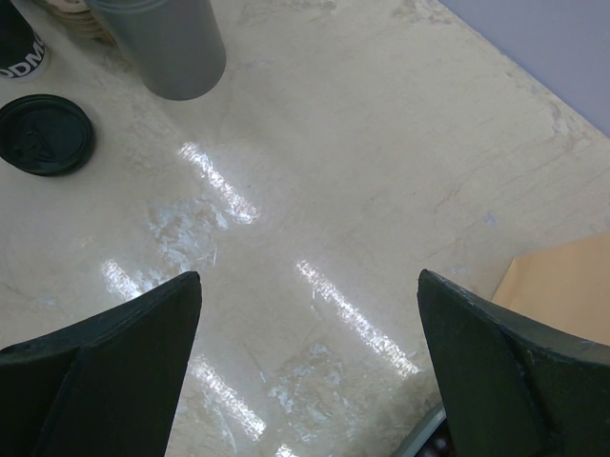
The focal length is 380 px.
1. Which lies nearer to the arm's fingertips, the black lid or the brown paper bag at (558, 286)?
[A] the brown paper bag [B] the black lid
[A]
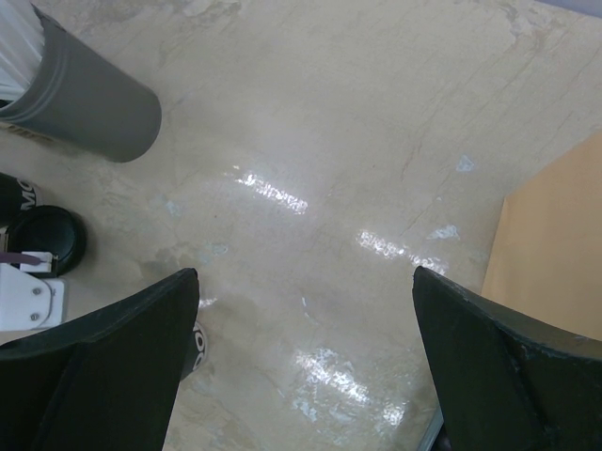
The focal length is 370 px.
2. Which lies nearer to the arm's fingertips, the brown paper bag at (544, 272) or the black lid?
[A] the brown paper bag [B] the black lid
[A]
